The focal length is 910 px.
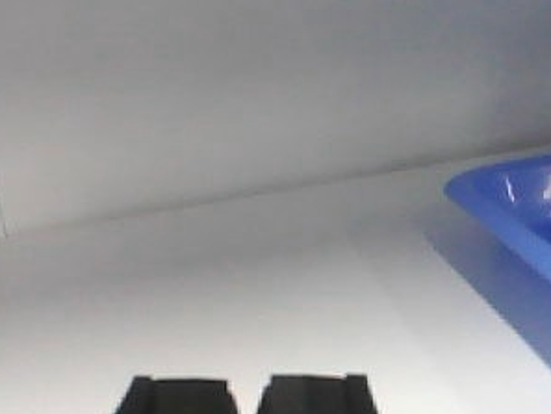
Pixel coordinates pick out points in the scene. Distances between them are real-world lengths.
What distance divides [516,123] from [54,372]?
36.9cm

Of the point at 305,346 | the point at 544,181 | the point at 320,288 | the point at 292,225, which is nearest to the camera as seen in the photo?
the point at 305,346

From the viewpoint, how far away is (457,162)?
60.3 centimetres

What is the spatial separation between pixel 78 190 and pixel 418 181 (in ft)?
0.72

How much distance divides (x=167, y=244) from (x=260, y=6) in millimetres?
166

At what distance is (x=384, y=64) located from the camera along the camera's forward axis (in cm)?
60.0

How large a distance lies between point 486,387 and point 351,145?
314 millimetres

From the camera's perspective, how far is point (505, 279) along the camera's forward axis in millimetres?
407

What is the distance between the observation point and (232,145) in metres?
0.60

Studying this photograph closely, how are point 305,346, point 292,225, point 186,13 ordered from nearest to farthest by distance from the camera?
point 305,346, point 292,225, point 186,13

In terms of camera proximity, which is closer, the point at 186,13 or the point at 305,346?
the point at 305,346

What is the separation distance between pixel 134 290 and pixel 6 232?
0.17 meters

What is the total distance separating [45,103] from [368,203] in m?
0.21

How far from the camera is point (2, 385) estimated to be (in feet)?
1.24

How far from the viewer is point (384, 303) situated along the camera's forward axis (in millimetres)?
399

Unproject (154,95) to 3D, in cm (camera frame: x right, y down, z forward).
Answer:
(-7.8, -7.2, 58.7)

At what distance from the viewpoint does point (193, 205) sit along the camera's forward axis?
60.7 centimetres

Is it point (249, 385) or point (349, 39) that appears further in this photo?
point (349, 39)

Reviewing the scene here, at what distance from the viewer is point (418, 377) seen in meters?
0.33

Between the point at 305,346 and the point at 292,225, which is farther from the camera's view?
the point at 292,225

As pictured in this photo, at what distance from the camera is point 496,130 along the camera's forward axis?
61.9cm

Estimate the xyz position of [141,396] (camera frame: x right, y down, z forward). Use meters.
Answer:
(-0.016, 0.023, 0.112)

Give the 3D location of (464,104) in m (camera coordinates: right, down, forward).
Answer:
(0.125, -0.068, 0.612)
